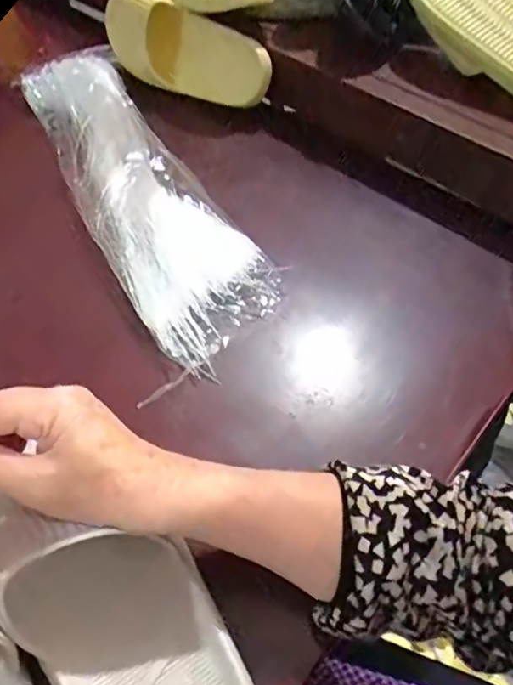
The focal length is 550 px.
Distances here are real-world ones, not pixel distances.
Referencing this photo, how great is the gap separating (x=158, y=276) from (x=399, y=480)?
11.18 inches

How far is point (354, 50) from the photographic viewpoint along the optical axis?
61.9 centimetres

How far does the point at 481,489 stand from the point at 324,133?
0.504 m

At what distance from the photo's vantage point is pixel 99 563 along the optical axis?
14.17 inches

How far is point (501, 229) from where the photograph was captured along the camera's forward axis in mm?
660

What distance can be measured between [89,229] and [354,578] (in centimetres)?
40.2

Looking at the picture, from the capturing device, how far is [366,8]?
632 mm

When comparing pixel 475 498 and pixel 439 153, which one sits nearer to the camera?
pixel 475 498

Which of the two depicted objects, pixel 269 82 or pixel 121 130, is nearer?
pixel 121 130

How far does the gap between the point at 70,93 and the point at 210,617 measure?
606 mm

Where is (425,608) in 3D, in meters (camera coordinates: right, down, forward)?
(0.096, 0.152, 0.314)

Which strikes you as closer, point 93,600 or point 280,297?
point 93,600

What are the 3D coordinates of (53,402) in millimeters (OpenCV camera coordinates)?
(-108, 32, 291)

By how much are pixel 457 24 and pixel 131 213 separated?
0.400m

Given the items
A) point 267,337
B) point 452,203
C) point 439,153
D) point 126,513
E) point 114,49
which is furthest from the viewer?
point 114,49

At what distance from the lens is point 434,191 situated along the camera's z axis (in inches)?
25.64

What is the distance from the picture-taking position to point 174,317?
476 millimetres

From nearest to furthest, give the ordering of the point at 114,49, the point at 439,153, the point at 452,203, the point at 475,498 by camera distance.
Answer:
1. the point at 475,498
2. the point at 439,153
3. the point at 452,203
4. the point at 114,49

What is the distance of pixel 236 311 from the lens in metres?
0.492

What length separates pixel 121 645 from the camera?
1.151 feet

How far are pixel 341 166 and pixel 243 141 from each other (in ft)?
0.480

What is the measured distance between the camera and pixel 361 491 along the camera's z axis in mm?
320

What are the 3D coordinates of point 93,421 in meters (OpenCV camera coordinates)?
(-0.086, 0.042, 0.290)
